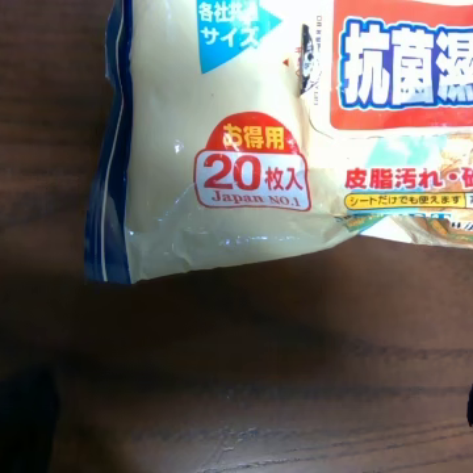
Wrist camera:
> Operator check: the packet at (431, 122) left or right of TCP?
To grasp the packet at (431, 122), the jaws have to slide right.
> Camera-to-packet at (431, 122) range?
The z-distance from the camera to the packet at (431, 122) is 13.1 cm.
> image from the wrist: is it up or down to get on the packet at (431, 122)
For the jaws to point directly at the packet at (431, 122), the camera frame direction is up.
